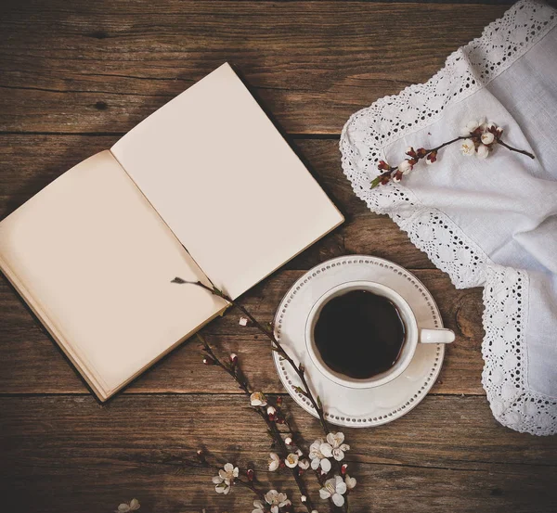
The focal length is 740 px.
The white saucer at column 340, row 394 — how wide is it in reality, in cm?
15.2
I'd like the real length of the white coffee cup at column 409, row 337, please. Report lengths in cm.
12.1
What's the white coffee cup at column 409, row 337's width, in cm?
8.5
